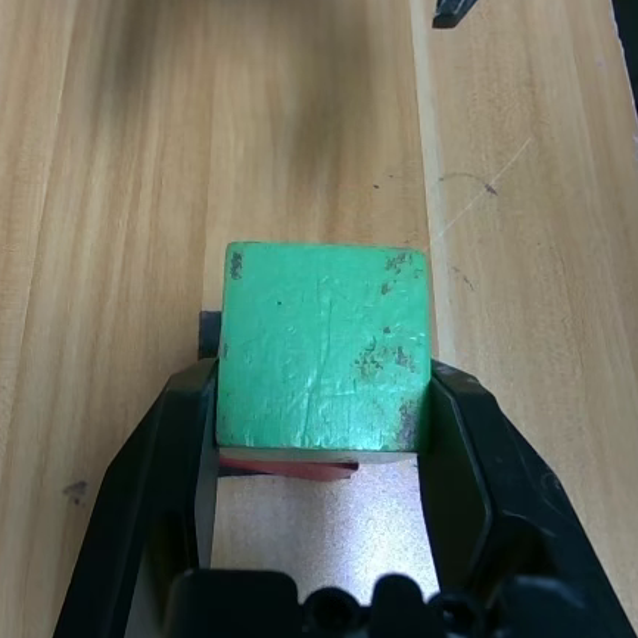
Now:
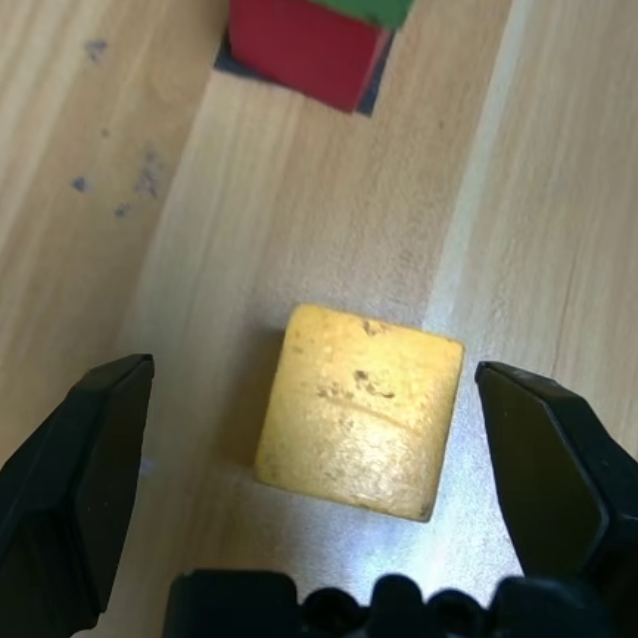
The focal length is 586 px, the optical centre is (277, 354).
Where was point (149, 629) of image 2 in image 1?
out of view
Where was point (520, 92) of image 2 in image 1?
hidden
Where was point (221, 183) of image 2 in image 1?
hidden
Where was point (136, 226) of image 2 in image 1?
out of view
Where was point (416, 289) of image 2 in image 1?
hidden
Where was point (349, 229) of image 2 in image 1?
hidden
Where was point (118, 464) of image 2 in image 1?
on the gripper
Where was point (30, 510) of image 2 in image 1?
on the gripper
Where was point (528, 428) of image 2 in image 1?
on the gripper
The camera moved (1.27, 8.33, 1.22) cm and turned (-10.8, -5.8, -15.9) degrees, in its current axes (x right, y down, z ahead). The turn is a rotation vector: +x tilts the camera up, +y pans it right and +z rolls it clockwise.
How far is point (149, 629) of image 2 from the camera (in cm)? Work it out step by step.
Same point in image 1: out of view, so can't triangulate
Estimated depth ≈ 15.3 cm
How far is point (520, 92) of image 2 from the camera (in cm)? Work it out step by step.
Same point in image 1: hidden, so can't triangulate
Estimated depth ≈ 17.7 cm
